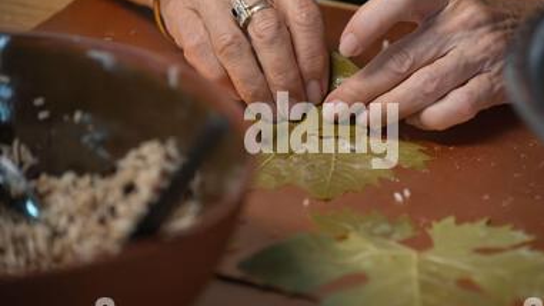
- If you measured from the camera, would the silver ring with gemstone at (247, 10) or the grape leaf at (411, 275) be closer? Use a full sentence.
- Of the silver ring with gemstone at (247, 10) and the grape leaf at (411, 275), the camera is closer to the grape leaf.
